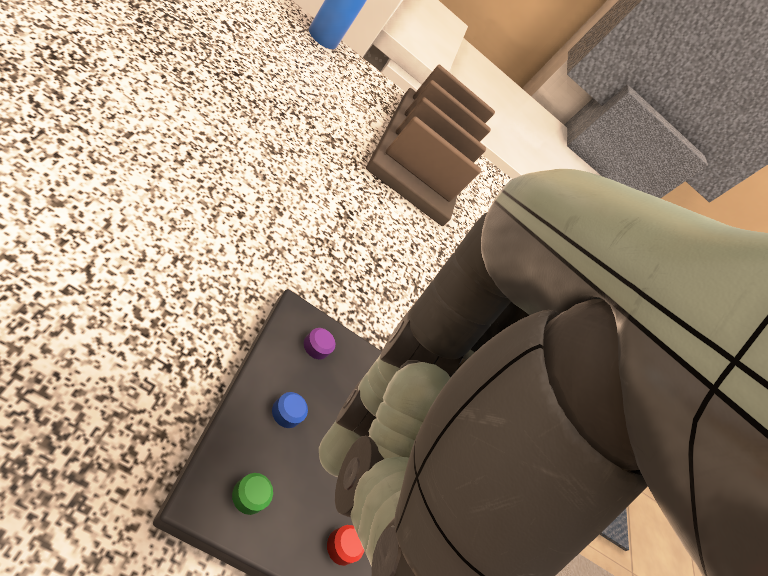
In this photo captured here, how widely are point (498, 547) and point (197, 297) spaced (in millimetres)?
243

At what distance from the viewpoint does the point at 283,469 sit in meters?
0.27

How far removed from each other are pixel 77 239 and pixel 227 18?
256 millimetres

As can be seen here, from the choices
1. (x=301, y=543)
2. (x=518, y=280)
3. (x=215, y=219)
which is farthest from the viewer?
(x=215, y=219)

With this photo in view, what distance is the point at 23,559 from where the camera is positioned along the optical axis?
20.6cm

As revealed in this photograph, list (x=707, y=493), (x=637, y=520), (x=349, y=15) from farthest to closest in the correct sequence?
(x=637, y=520) > (x=349, y=15) > (x=707, y=493)

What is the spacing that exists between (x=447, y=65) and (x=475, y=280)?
1231 millimetres

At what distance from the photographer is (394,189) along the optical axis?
0.46 m

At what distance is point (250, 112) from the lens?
1.341ft

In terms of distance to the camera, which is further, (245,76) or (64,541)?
(245,76)

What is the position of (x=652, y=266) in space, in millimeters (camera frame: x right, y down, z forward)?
(40, -3, 86)

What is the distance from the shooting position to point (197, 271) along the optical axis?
313 millimetres

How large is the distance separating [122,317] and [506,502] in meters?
0.23

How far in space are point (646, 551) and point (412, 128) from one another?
1.81 metres

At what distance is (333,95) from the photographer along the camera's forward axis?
0.48 metres

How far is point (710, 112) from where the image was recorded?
1452 mm

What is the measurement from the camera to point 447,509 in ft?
0.32

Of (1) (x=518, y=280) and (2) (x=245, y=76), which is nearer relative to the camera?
(1) (x=518, y=280)

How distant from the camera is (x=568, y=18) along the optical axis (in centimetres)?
161.6

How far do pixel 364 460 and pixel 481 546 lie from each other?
0.06 m

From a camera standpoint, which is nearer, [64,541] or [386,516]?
[386,516]

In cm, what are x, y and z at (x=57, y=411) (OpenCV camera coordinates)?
(-13.6, 5.1, 23.8)

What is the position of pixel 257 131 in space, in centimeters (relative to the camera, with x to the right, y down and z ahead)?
(-8.9, -11.0, 40.2)
